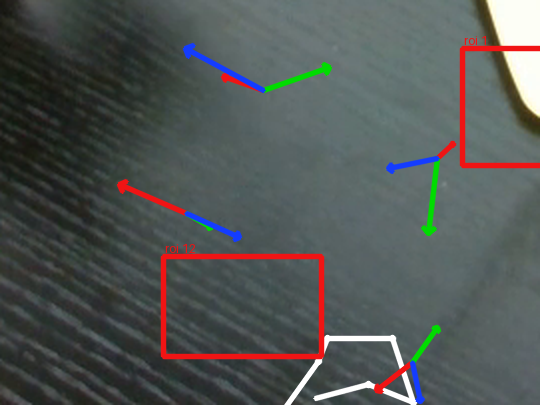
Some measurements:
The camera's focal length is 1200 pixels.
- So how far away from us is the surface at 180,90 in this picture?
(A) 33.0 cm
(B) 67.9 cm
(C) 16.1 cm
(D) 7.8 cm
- A
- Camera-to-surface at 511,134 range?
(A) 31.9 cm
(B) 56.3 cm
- A
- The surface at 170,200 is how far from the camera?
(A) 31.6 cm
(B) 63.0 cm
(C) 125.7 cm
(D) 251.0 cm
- A
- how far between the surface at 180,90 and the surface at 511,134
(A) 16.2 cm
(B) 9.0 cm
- B
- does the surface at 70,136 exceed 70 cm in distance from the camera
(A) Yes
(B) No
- B
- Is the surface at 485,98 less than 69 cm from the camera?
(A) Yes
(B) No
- A
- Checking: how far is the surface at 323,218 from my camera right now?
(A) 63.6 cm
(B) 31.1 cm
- B
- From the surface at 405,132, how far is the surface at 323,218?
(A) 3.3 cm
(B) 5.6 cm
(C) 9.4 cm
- A
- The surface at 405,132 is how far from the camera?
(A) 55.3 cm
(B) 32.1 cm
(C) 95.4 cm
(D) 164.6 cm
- B
